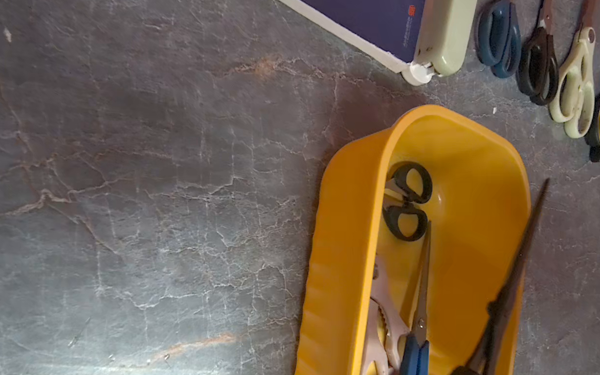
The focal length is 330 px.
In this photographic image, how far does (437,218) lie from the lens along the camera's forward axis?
32.7cm

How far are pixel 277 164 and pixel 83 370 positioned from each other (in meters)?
0.17

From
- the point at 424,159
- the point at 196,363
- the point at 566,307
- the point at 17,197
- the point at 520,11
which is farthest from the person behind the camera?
the point at 566,307

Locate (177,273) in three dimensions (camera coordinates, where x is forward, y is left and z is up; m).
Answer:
(0.185, 0.074, -0.048)

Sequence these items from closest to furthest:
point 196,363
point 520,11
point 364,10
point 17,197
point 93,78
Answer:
point 17,197 < point 93,78 < point 196,363 < point 364,10 < point 520,11

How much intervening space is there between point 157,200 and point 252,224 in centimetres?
6.5

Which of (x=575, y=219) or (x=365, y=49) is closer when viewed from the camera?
(x=365, y=49)

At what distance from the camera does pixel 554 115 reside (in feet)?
1.52

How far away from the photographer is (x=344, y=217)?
210mm

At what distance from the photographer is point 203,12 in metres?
0.20

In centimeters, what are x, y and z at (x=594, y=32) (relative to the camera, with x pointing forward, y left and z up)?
(54.5, -37.7, 18.6)

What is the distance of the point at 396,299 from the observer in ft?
0.97

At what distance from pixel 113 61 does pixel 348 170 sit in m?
0.15

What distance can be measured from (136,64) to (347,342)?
187 mm

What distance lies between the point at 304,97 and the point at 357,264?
0.391ft

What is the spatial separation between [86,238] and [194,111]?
9.3 centimetres

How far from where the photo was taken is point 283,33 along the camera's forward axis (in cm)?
24.0

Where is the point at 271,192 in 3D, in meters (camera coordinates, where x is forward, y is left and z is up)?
(0.228, 0.021, -0.004)

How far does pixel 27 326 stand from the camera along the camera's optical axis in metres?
0.14

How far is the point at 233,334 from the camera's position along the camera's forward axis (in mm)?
205

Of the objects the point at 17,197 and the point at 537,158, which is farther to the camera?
the point at 537,158

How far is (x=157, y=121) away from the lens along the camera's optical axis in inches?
7.21

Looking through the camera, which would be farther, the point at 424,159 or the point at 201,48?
the point at 424,159
